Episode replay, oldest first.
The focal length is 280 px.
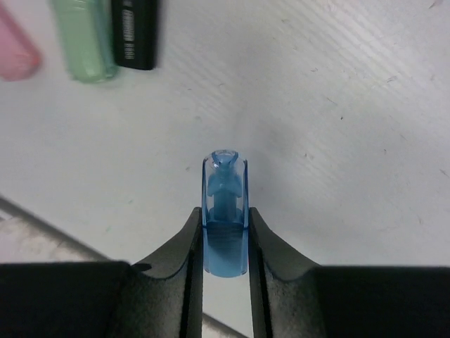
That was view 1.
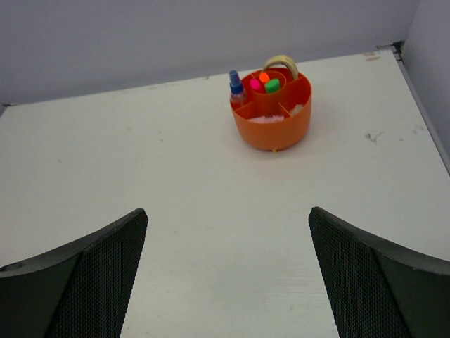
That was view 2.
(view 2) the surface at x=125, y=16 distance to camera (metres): 0.632
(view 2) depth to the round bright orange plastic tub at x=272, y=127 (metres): 0.473
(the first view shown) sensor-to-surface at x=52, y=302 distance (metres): 0.031
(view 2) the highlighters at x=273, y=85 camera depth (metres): 0.462
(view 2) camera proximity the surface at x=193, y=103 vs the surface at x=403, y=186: surface at x=403, y=186
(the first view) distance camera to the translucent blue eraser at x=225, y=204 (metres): 0.130
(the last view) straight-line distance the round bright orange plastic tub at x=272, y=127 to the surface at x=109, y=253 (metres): 0.403
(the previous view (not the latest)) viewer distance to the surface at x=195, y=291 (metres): 0.091
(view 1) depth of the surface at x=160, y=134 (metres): 0.177
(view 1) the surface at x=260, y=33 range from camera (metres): 0.145
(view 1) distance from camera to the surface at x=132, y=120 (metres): 0.175
